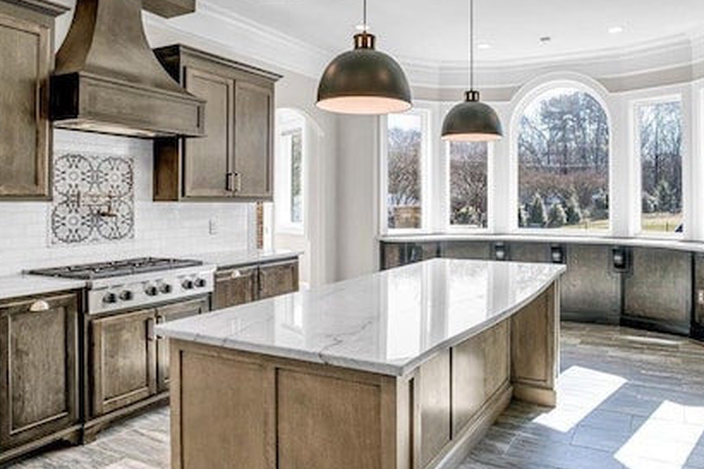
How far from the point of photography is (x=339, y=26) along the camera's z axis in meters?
5.23

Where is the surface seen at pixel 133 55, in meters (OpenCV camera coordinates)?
(-1.39, -1.15, 3.73)

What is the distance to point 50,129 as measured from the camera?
342 centimetres

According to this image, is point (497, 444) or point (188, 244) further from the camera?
point (188, 244)

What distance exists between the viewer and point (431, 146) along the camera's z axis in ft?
22.3

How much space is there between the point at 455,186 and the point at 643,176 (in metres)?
2.10

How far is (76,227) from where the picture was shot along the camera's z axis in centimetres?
395

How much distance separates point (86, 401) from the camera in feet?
11.1

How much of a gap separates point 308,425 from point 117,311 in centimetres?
202

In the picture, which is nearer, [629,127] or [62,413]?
[62,413]

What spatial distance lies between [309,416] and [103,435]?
2.17 meters

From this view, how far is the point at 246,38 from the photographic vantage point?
17.1ft

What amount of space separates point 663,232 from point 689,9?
226 centimetres

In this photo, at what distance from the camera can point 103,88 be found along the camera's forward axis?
339 centimetres

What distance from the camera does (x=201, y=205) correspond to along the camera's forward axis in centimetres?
487

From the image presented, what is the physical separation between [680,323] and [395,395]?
4.76 metres

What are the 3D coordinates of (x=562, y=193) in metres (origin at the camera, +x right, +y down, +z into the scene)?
(2.46, -0.48, 6.45)

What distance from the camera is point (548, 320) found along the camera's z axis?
3.65m

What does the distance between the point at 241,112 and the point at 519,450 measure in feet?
10.7

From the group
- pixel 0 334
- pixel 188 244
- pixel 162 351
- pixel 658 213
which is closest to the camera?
pixel 0 334

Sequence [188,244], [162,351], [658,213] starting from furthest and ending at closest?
[658,213]
[188,244]
[162,351]

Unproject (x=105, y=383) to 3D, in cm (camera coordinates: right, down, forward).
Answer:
(-139, 85, 345)
